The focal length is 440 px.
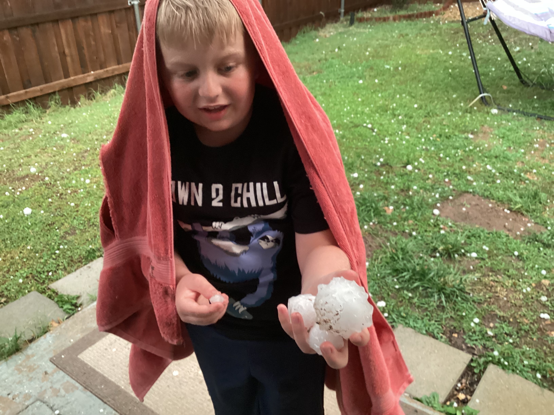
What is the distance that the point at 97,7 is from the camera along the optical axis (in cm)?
555

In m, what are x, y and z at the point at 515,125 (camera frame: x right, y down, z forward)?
(2.28, -0.79, 4.20)

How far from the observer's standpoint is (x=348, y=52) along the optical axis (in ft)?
22.9

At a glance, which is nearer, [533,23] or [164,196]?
[164,196]

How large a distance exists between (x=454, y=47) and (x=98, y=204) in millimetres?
5797

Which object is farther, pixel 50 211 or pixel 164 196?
pixel 50 211

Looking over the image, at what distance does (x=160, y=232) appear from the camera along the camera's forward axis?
3.68ft

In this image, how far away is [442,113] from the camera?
4.53m

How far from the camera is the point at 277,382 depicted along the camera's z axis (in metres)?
1.22

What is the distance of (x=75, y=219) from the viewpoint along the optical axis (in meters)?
3.16

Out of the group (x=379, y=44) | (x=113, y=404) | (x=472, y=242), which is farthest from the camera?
(x=379, y=44)

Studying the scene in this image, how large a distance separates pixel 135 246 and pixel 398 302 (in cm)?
147

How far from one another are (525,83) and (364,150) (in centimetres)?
271

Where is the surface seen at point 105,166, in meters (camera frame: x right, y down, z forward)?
(-0.48, -0.11, 1.23)

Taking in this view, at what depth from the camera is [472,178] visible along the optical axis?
3346 mm

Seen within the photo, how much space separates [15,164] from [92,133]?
82cm

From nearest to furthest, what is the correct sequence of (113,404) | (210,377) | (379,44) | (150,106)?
(150,106), (210,377), (113,404), (379,44)

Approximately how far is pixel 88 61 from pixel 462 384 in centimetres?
564

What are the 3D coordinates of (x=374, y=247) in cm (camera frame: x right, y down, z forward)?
(60, 24, 269)

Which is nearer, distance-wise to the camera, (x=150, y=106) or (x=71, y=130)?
(x=150, y=106)

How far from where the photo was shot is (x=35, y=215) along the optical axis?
3.21m

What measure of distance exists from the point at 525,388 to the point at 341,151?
2.47 m

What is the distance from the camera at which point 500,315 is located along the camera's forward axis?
84.8 inches
